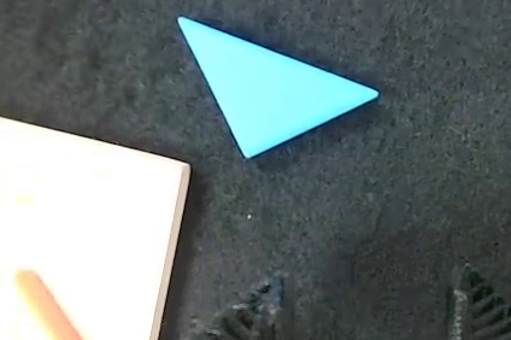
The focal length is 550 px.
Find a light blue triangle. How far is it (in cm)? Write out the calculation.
Position in the image: (274, 87)
Endpoints: (242, 152), (279, 53)
Apparent span = √((279 - 242)² + (152 - 53)²) = 106 px
True span ≈ 2.4 cm
Depth = focal length · true span / apparent span = 550 · 2.4 / 106 = 12.5 cm
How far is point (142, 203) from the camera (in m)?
0.132
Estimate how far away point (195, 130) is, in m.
0.134
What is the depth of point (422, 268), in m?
0.141
